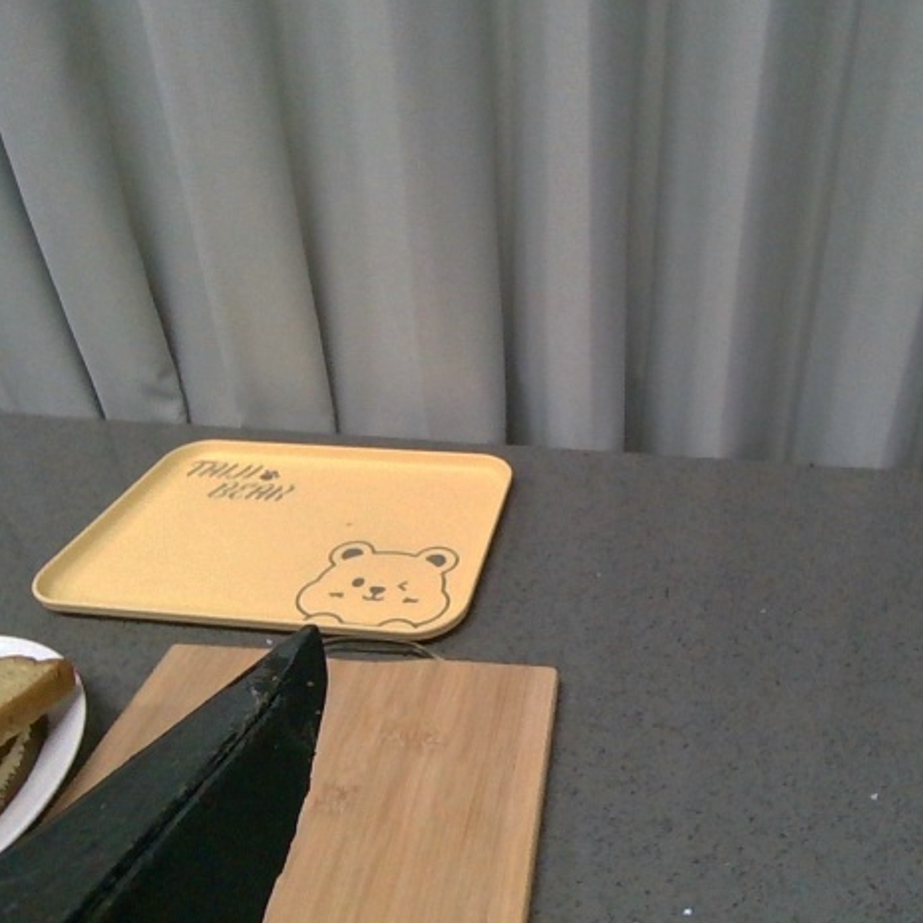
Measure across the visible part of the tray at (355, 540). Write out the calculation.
Physical size ≈ 31.1 cm
Edge pixels: (87, 527), (489, 548)
Apparent size = √((489 - 87)² + (548 - 527)²) = 403 px
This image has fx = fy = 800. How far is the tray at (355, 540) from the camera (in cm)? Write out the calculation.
Depth = focal length × physical size / apparent size = 800 × 31.1 / 403 = 61.7 cm
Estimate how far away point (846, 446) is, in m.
0.714
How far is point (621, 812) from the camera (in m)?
0.401
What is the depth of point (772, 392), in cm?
72.0
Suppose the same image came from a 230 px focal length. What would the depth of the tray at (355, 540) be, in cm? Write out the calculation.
Depth = focal length × physical size / apparent size = 230 × 31.1 / 403 = 17.7 cm
